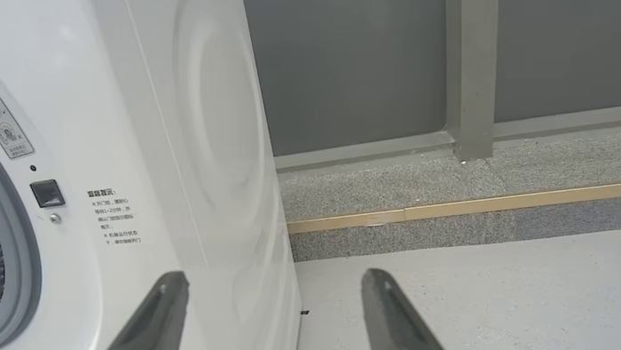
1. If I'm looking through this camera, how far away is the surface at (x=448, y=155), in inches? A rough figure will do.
48 in or so.
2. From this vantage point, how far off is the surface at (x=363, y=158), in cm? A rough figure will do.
I'd estimate 128 cm.
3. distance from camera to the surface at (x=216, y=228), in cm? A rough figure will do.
Close to 43 cm.
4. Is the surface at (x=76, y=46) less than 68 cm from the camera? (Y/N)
Y
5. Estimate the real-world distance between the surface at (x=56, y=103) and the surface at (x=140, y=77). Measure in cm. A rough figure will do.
Just about 6 cm.
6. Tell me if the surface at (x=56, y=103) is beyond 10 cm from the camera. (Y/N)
Y
